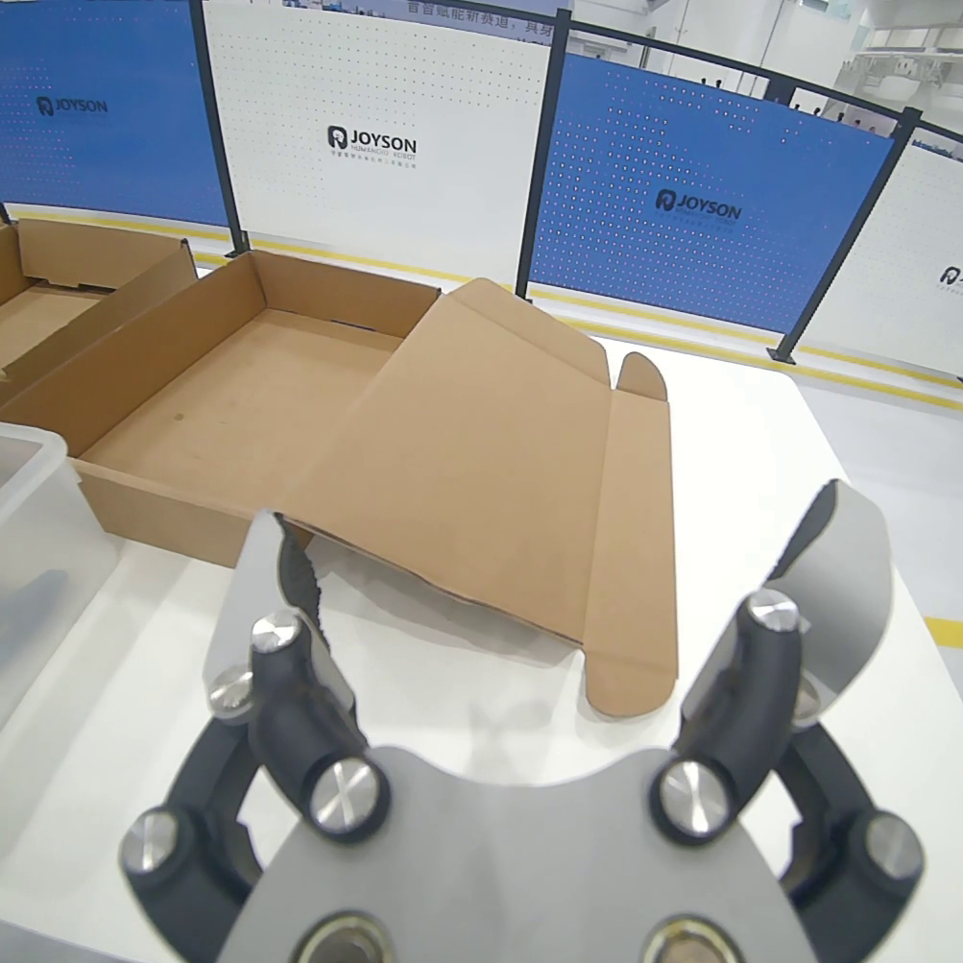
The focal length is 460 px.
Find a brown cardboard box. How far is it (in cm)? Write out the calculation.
Location: (459, 434)
Opposite edges: (109, 336), (672, 543)
Size in the image = √((672 - 109)² + (543 - 336)²) = 600 px
Real size ≈ 48.4 cm
Depth = focal length · real size / size in the image = 460 · 48.4 / 600 = 37.1 cm
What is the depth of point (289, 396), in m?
0.42
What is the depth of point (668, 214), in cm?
209.3
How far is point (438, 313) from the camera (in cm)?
43.8
